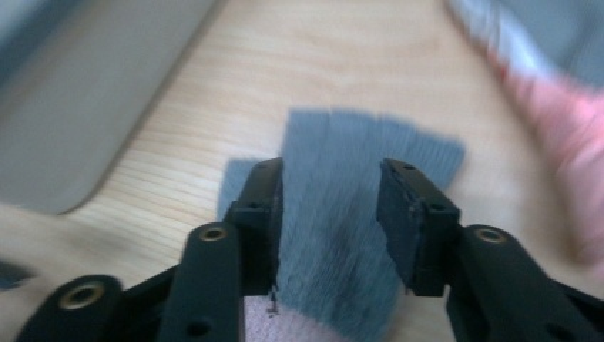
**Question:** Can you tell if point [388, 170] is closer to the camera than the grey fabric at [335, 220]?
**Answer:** Yes

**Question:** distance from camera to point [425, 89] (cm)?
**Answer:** 17.6 cm

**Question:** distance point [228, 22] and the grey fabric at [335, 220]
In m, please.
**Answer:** 0.202 m

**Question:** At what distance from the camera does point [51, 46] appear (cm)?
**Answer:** 15.4 cm

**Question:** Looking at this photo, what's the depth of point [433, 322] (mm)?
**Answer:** 122 mm

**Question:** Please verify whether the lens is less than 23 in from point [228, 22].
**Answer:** Yes

